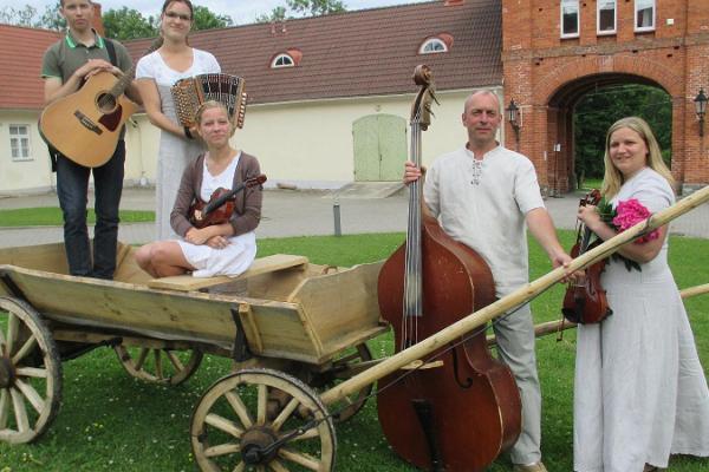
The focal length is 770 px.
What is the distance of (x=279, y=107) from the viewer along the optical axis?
26.9m

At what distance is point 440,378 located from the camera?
3.67 metres

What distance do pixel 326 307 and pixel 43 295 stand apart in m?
1.66

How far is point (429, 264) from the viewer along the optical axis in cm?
364

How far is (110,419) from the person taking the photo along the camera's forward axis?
4781mm

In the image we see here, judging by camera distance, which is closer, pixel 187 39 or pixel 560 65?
pixel 187 39

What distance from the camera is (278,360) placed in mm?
3707

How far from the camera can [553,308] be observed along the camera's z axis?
759cm

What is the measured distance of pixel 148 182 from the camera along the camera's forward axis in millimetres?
29969

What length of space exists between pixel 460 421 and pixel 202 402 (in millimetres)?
1212

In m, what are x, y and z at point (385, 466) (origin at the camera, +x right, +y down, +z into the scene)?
(0.16, 1.21, 4.02)

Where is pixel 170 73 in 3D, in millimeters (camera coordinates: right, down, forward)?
(-1146, -1013, 4805)

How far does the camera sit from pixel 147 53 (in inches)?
193

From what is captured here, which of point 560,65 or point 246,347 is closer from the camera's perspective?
point 246,347

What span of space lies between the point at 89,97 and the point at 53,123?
10.6 inches

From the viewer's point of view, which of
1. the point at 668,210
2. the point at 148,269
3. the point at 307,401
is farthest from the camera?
the point at 148,269

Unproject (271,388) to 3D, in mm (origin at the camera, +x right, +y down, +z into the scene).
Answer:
(-389, 714, 3594)

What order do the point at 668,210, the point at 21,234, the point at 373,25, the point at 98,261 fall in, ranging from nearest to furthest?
the point at 668,210, the point at 98,261, the point at 21,234, the point at 373,25

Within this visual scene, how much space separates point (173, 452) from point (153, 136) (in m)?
26.4

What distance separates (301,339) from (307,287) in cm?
24

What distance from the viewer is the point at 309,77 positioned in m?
27.0

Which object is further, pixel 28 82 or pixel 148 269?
pixel 28 82

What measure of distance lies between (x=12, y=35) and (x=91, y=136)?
29646 millimetres
